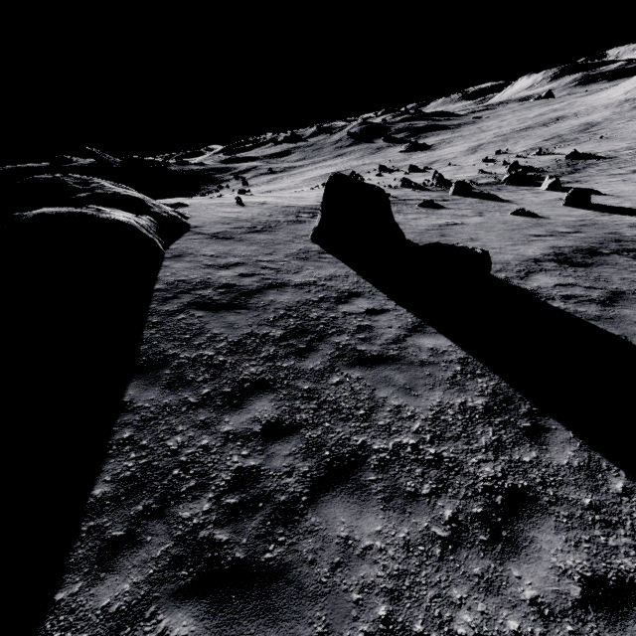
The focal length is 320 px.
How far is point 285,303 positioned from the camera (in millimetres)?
8305

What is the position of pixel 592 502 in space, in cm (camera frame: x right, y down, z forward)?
(345, 232, 400)

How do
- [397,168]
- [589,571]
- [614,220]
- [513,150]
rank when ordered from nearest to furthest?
[589,571], [614,220], [513,150], [397,168]

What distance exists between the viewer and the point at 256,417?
523 centimetres

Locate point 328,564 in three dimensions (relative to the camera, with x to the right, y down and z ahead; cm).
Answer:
(12, 275, 354)

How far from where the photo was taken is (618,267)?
10.4 m

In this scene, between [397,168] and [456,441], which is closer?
[456,441]

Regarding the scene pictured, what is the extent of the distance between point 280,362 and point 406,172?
5300 centimetres

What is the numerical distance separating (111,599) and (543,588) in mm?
4499

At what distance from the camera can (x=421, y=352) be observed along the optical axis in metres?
6.61

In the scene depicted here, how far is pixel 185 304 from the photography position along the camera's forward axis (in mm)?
8164

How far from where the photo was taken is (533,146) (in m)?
52.9

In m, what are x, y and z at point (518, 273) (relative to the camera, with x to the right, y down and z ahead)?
(6.35, -1.40, 10.09)

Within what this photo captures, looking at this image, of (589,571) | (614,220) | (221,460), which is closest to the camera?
(589,571)

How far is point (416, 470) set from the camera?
174 inches

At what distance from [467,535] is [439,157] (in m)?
73.5

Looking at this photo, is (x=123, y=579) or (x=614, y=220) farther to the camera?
(x=614, y=220)

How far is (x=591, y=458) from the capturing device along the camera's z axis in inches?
177

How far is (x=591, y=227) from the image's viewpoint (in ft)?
50.2

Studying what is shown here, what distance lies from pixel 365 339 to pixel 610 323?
5.81 m

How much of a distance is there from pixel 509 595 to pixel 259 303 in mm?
6918

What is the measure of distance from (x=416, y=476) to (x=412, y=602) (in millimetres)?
1381

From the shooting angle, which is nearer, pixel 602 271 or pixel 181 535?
pixel 181 535
